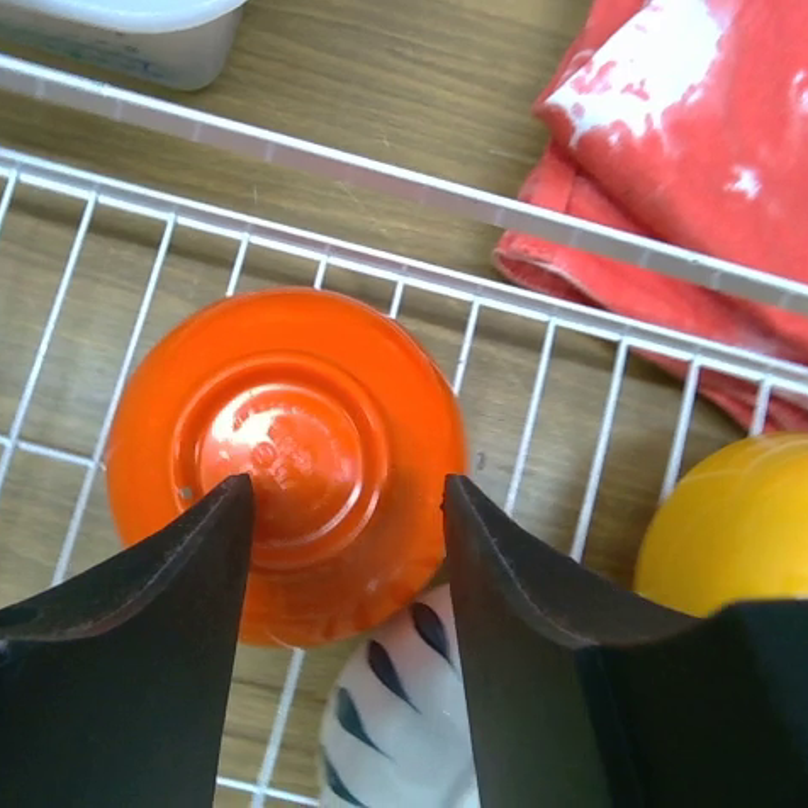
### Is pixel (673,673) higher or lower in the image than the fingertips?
lower

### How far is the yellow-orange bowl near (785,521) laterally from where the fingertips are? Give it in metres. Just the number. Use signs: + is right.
0.121

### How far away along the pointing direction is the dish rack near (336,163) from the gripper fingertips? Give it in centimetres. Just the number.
6.6

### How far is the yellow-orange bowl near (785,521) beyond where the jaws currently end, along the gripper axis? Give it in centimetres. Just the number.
1.1

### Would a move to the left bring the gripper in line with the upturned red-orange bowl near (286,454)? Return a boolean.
true

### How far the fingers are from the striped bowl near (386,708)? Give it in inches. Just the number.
2.6

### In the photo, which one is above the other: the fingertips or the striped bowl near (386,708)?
the fingertips

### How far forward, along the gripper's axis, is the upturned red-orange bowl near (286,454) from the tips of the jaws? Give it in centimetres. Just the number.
1.0

